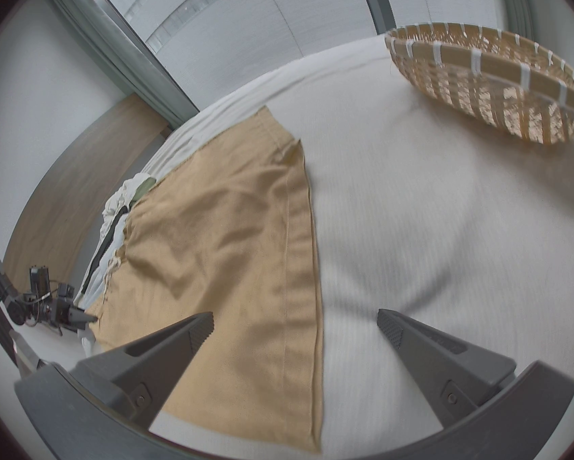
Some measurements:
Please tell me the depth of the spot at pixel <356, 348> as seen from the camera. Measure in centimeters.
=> 7.5 cm.
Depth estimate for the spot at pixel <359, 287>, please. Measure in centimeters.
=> 9.0 cm.
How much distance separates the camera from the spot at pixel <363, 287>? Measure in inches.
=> 3.5 in.
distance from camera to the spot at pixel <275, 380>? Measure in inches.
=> 3.4 in.
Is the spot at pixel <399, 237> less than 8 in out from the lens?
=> Yes.
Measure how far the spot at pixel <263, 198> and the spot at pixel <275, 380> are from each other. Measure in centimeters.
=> 13.9 cm.
